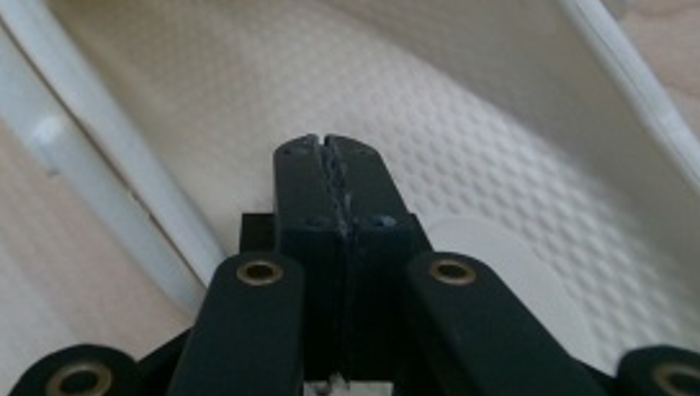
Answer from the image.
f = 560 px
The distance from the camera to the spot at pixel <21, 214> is 6.0 inches.
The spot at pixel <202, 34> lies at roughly 6.1 inches from the camera.
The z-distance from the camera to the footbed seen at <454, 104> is 5.5 inches.
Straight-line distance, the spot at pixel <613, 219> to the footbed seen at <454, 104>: 1.7 inches.
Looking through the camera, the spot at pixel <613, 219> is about 4.9 inches away.
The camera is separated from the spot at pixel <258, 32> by 6.1 inches.
